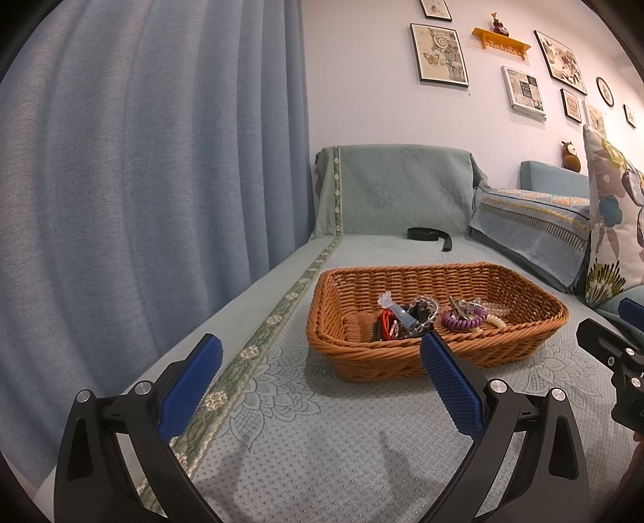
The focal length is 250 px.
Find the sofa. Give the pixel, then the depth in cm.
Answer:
[322, 443], 15.5 cm

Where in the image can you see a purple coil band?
[463,324]

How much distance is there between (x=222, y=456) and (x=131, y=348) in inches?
10.96

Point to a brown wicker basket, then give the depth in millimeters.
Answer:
[523,334], 159 millimeters

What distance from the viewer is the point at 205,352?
0.300 feet

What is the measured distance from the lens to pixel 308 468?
0.437ft

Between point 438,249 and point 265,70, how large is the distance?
33.47 inches

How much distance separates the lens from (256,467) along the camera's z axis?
0.132 meters

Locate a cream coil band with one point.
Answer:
(495, 322)

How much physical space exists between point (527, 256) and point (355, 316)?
589 mm

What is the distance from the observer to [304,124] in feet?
3.536

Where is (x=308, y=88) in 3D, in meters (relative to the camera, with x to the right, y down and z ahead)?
(-0.082, -1.027, 1.158)

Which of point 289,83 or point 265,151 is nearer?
point 265,151

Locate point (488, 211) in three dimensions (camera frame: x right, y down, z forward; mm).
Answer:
(706, -233, 860)

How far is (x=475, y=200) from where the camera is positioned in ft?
3.203

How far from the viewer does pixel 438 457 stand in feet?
0.411

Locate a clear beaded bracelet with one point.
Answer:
(427, 306)

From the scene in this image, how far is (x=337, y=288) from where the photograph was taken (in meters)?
0.343

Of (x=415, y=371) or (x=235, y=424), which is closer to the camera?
(x=235, y=424)

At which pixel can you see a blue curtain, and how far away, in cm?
(141, 181), 33.6 cm

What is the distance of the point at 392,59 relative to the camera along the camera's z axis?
101.0 cm

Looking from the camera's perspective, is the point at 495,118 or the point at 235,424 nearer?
the point at 235,424

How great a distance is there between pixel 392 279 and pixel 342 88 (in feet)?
4.221
